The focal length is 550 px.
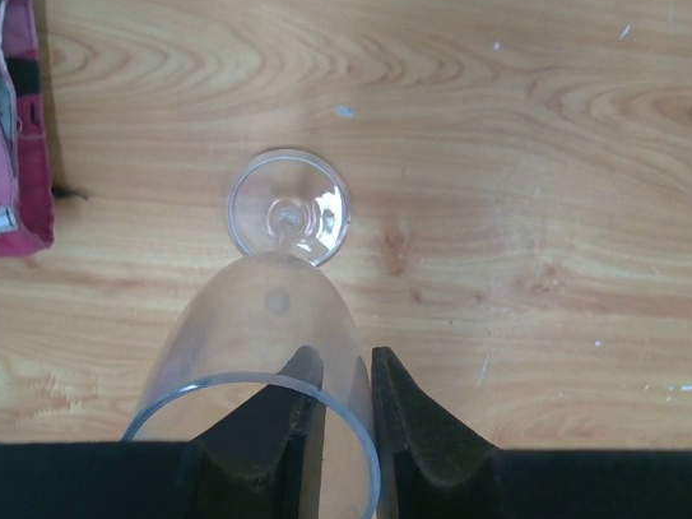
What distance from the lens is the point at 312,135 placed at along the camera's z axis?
293 mm

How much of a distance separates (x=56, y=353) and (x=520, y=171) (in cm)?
29.3

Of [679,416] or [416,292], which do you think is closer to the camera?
[416,292]

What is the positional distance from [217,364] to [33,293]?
0.26 metres

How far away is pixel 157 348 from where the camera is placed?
33.3cm

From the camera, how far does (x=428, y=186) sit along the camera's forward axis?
0.30 metres

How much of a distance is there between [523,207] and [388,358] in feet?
0.68

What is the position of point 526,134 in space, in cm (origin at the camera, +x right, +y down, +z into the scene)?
(9.6, -6.6, 29.2)

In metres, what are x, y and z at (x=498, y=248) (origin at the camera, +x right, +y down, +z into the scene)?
(0.087, -0.006, 0.312)

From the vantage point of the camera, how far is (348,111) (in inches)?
11.39

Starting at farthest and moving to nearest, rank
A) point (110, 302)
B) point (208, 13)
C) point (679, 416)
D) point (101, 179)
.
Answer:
1. point (679, 416)
2. point (110, 302)
3. point (101, 179)
4. point (208, 13)

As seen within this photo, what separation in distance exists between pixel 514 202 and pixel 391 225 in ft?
0.22

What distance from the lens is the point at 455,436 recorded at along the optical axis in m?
0.08

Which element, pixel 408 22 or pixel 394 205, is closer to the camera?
pixel 408 22

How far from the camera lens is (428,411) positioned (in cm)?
9.3

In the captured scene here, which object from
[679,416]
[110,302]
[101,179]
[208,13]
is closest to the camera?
[208,13]

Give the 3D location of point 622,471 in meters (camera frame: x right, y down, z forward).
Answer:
(0.017, 0.013, 0.032)

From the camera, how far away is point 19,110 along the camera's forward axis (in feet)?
0.89

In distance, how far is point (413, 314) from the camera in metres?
0.33

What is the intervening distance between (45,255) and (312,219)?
155mm

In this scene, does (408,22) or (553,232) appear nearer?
(408,22)

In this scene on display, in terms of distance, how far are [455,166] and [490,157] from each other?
0.02 m

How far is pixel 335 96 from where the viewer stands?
0.29 metres
